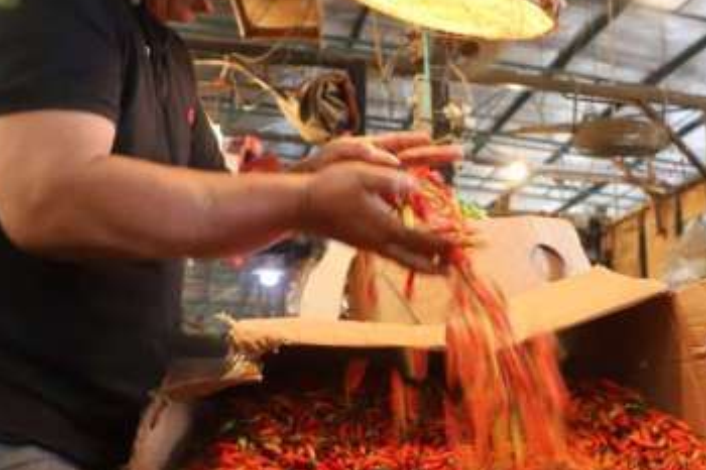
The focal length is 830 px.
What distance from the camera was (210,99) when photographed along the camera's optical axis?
13.6 m

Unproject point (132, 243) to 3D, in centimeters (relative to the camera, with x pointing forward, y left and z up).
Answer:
(126, 31, -1)

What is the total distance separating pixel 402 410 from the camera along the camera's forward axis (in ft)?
7.79

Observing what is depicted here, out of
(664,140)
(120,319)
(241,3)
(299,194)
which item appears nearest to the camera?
(299,194)

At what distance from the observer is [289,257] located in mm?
11432

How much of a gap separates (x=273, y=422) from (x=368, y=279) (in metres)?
0.85

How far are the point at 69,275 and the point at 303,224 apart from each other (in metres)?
0.47

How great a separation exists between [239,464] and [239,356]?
0.30 metres

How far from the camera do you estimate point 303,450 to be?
2174mm

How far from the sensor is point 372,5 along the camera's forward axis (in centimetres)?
256

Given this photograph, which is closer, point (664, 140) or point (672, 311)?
point (672, 311)

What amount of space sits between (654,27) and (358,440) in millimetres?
10061

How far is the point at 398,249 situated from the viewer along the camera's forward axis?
4.76 ft

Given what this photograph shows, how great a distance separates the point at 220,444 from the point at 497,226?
1.35m

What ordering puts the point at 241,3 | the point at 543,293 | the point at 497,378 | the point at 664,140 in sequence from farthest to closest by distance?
the point at 664,140, the point at 241,3, the point at 543,293, the point at 497,378

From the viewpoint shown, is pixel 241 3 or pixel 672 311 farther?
pixel 241 3

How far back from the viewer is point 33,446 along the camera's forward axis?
1.50 metres

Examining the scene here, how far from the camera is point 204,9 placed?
185 cm

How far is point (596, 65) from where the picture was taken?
12.3 metres

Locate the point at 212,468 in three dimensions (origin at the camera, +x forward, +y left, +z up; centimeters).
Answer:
(202, 32, -55)

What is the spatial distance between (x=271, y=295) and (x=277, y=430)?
16370 mm

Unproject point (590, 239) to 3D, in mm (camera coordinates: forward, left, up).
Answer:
(9317, -2736, -48)
